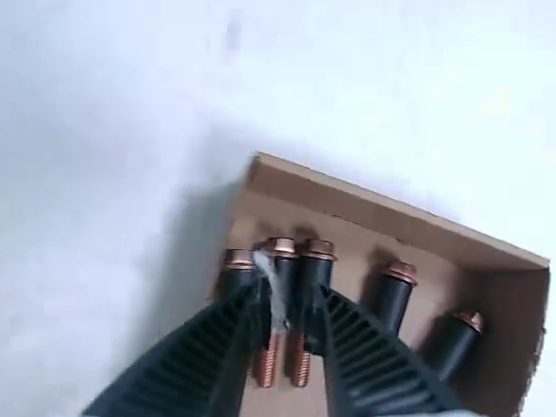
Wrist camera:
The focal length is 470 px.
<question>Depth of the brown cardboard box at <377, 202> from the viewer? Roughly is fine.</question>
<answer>Approximately 19 cm</answer>
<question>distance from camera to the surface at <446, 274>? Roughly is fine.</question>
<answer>Approximately 25 cm</answer>
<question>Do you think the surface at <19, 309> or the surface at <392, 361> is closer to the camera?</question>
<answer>The surface at <392, 361></answer>
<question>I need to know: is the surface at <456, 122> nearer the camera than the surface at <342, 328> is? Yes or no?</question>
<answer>No</answer>
